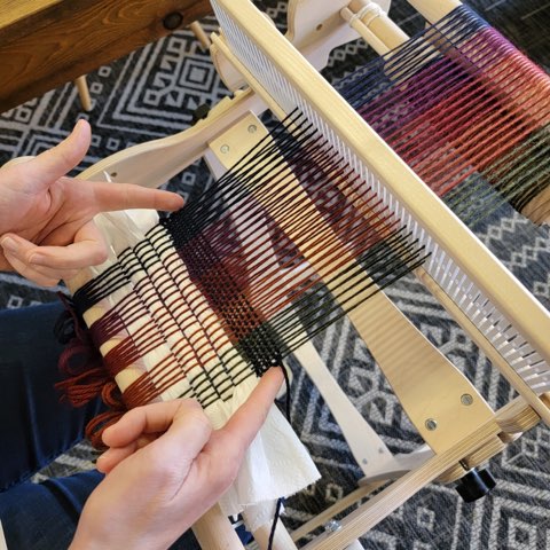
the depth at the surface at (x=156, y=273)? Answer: 85.1 centimeters
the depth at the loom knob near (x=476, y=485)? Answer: 88.0 centimeters
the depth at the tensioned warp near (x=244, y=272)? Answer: 83.7 centimeters
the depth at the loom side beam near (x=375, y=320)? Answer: 86.3 centimeters
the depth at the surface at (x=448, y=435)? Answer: 81.9 centimeters
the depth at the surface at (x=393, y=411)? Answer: 127.3 centimeters
